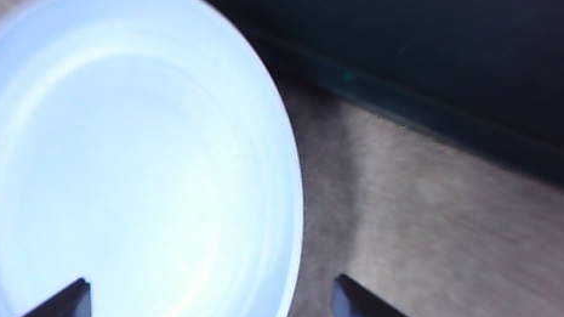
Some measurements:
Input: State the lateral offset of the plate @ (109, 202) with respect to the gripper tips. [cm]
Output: left by 4.6
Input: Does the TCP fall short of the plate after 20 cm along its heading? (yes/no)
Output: no
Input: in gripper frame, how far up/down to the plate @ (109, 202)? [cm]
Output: down by 3.4
